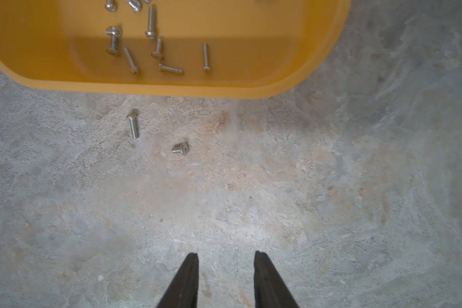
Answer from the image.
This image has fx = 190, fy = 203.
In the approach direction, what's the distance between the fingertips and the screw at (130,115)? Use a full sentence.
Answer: The gripper's remaining advance to be level with the screw at (130,115) is 0.124 m.
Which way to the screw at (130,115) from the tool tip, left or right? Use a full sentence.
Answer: In this image, the screw at (130,115) sits on the gripper's left.
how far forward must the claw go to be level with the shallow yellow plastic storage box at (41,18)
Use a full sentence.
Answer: Only counting the approach direction, the shallow yellow plastic storage box is forward of the fingertip plane by 0.153 m.
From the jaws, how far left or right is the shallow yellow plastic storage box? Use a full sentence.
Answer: The side offset from the fingertips to the shallow yellow plastic storage box works out to 0.178 m to the left.
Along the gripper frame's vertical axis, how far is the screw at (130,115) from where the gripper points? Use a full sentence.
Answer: The vertical component of the screw at (130,115)'s offset from the gripper axis, in the wrist image, is 0.031 m up.
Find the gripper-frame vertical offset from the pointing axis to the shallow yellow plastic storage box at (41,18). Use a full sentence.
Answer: For the arm to point straight at the shallow yellow plastic storage box at (41,18), its up/down shift in gripper coordinates is 0.112 m up.
